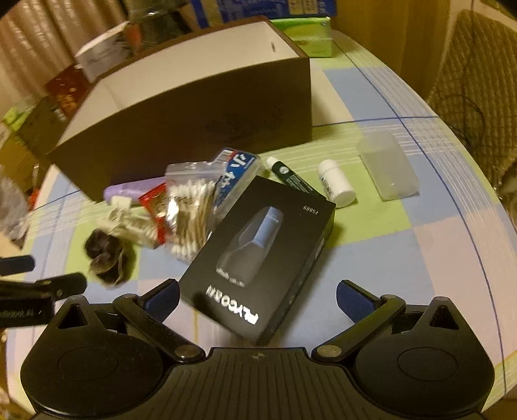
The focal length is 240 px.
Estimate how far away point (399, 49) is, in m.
0.553
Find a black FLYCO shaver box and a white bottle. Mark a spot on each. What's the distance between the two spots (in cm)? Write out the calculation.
Black FLYCO shaver box: pixel (246, 276), depth ≈ 17.2 cm
White bottle: pixel (338, 188), depth ≈ 22.1 cm
Offset in the image plane ≈ 11.1 cm
Depth offset = 22.1 − 17.2 = 4.9 cm
Total distance = √(offset in the image plane² + depth offset²) = √(11.1² + 4.9²) = 12.1 cm
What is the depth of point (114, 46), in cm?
34.3
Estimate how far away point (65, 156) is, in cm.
23.0
